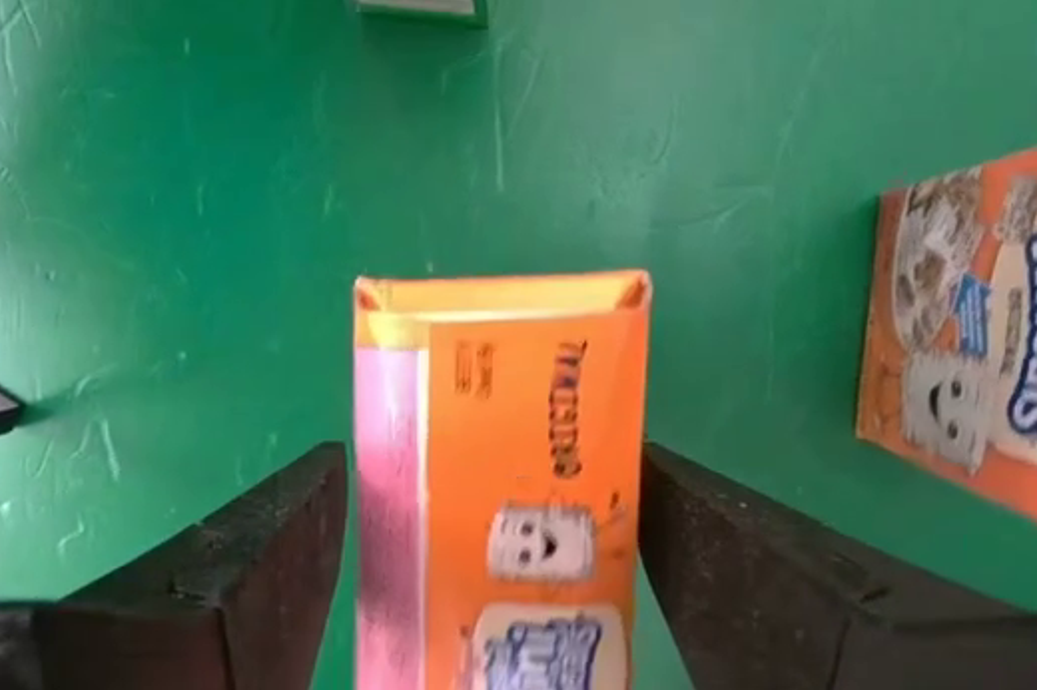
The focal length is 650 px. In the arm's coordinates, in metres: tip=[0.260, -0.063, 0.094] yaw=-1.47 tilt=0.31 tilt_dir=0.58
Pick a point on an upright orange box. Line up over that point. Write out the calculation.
Upright orange box: pixel (515, 493)
Going straight down, the gripper lands at: (490, 469)
Error right in the picture ≈ 0.004 m
Error up in the picture ≈ 0.003 m
Picture right, in the arm's axes = (cos(yaw), sin(yaw)) = (cos(-1.47), sin(-1.47)) = (0.101, -0.995)
Picture up, in the arm's axes = (-sin(yaw), cos(yaw)) = (0.995, 0.101)
Move = error right × picture right + error up × picture up = 0.004 × (0.101, -0.995) + 0.003 × (0.995, 0.101) = (0.003, -0.004) m
Target = tip + move = (0.260, -0.063) + (0.003, -0.004) = (0.263, -0.067) m
Distance to move = √(0.003² + (-0.004)²) = 0.005 m
Lined up already (within 0.02 m)? 0.005 < 0.02, so yes
